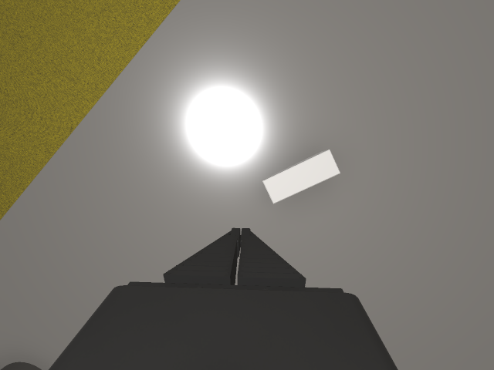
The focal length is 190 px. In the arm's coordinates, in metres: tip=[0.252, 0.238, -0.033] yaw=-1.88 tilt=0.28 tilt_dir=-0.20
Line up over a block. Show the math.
Block: at (301, 176)
Where the gripper would land: (245, 219)
Offset right in the picture: about 0.054 m
Offset up in the picture: about 0.050 m
Picture right, in the arm's axes = (cos(yaw), sin(yaw)) = (cos(-1.88), sin(-1.88)) = (-0.304, -0.953)
Picture up, in the arm's axes = (-sin(yaw), cos(yaw)) = (0.953, -0.304)
Move = offset right * picture right + offset up * picture up = 0.054 * (-0.304, -0.953) + 0.050 * (0.953, -0.304) = (0.031, -0.067) m
New position = tip + move = (0.252, 0.238) + (0.031, -0.067) = (0.283, 0.171) m
Length of the move = sqrt(0.031^2 + (-0.067)^2) = 0.074 m
Lined up before the move (within 0.02 m)? 0.074 >= 0.02, so no
